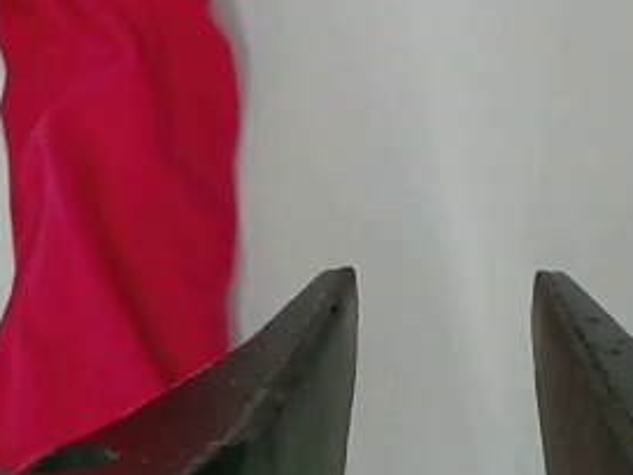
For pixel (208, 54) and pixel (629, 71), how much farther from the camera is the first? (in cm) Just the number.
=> 5.3
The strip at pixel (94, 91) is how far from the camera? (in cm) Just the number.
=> 40.7
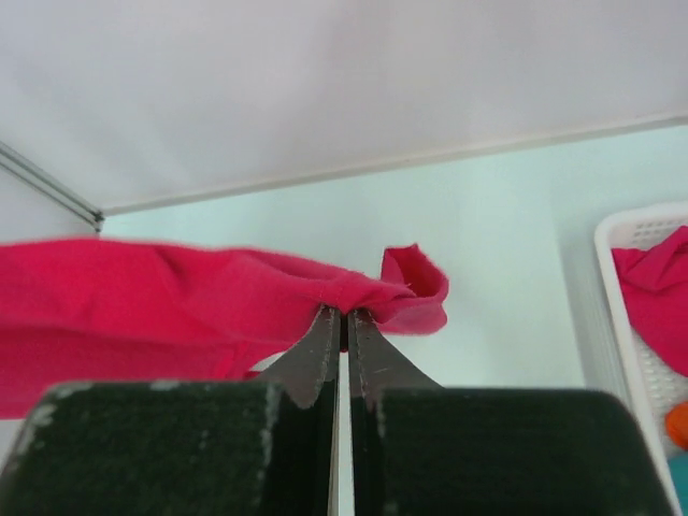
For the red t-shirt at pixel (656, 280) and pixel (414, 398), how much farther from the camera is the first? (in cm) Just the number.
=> 41.7
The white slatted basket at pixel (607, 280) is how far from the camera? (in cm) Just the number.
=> 45.2
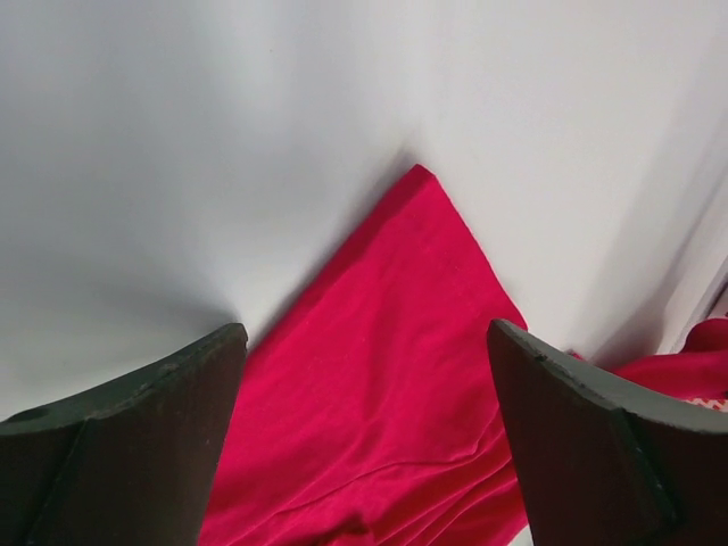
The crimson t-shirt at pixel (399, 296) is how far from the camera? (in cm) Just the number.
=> 18.3
